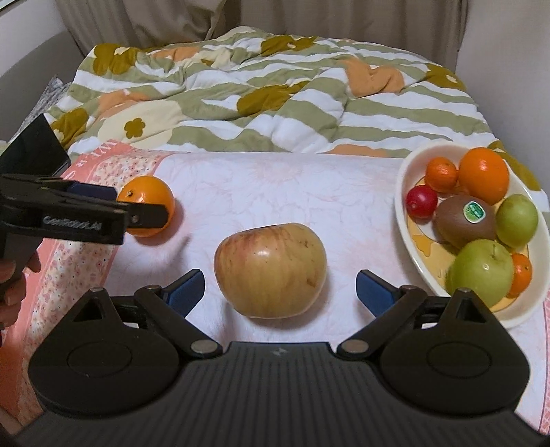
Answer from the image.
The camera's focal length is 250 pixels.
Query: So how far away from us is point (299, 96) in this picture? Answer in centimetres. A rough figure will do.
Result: 59
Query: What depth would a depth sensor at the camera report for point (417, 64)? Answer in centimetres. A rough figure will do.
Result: 76
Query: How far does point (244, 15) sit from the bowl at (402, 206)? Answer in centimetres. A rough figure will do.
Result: 128
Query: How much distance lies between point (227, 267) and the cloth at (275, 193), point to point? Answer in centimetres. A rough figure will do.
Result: 12
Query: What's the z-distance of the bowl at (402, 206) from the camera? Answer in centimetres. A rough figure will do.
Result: 19
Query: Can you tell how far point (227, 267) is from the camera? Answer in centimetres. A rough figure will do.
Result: 15
